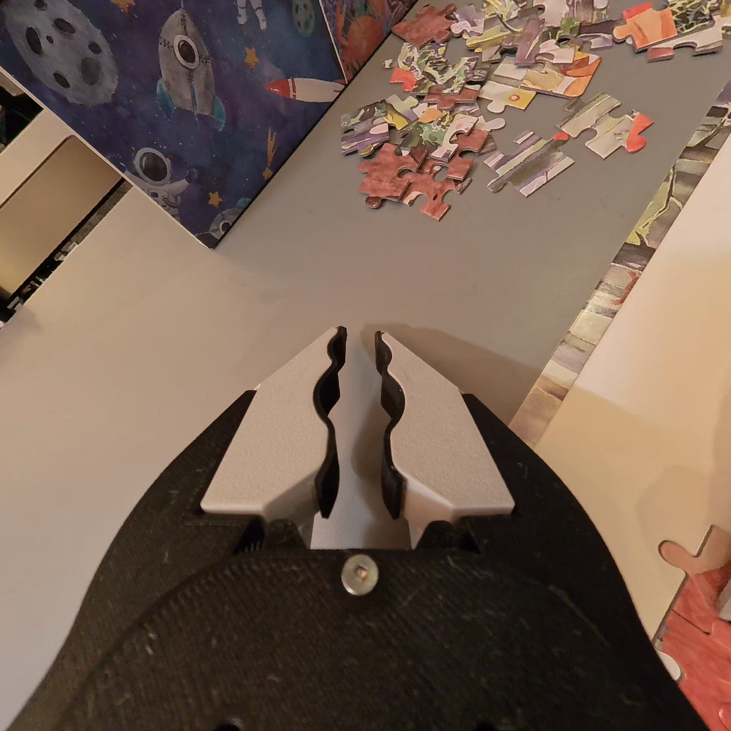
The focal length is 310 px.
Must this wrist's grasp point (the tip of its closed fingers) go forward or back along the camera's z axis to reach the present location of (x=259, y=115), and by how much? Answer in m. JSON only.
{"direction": "forward", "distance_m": 0.030}

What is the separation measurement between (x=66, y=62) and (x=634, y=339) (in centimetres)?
26.0

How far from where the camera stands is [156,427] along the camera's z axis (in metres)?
0.176

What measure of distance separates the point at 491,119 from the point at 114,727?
0.859ft

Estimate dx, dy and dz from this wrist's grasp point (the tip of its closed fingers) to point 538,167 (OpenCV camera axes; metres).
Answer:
(0.094, -0.093, 0.013)

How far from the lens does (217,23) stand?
0.149 m

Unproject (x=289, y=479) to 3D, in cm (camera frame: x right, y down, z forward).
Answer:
(-1.7, 2.6, 6.9)

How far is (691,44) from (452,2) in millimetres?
149

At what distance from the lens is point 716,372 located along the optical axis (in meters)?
0.125

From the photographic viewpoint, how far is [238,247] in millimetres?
198

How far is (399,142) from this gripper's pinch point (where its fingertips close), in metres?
0.133

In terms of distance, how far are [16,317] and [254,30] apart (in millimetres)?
251

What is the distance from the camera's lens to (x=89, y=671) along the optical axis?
0.141ft

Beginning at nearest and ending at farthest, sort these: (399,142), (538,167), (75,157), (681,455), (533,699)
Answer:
(533,699) < (681,455) < (538,167) < (399,142) < (75,157)

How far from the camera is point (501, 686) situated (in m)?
0.040

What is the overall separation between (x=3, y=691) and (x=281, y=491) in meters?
0.229

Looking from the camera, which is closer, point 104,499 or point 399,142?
point 104,499

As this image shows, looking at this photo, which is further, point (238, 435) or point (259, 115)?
point (259, 115)

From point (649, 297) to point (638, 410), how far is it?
0.052 metres

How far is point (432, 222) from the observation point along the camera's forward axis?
173 mm

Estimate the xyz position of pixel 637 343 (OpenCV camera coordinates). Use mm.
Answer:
(119, -10, 134)

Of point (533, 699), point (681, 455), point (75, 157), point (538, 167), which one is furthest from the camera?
point (75, 157)

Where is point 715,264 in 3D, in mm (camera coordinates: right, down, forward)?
(155, -44, 135)

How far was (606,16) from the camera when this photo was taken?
183 millimetres

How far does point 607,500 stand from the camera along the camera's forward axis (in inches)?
4.80

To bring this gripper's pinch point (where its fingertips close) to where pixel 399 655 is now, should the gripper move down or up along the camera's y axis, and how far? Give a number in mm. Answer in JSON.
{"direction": "down", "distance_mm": 54}
